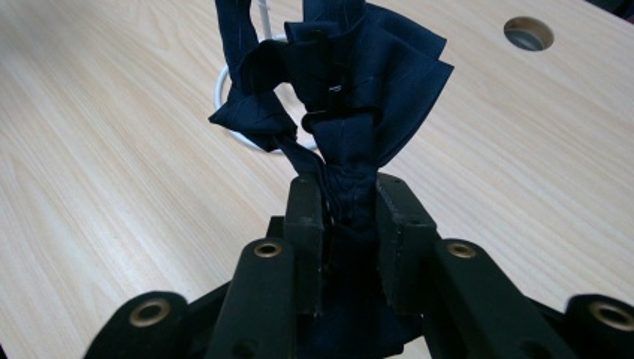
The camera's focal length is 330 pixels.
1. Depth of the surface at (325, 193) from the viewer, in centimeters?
~9.3 cm.
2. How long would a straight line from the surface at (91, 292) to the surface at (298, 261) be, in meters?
~0.238 m.
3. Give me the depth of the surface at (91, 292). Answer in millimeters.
~238 mm.
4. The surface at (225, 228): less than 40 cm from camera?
Yes.
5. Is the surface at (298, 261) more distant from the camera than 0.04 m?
Yes.
